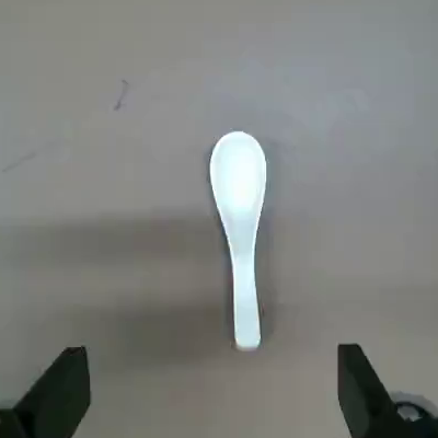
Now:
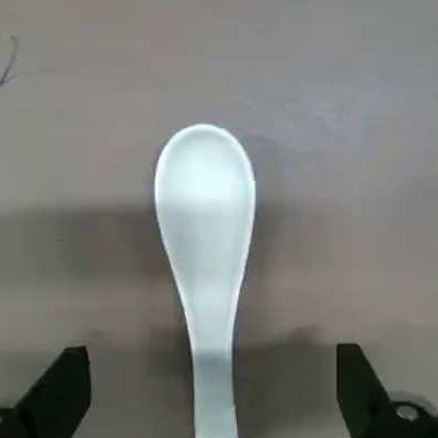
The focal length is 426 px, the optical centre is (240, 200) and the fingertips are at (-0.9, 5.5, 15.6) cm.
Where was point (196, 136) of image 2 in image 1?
[231, 140]
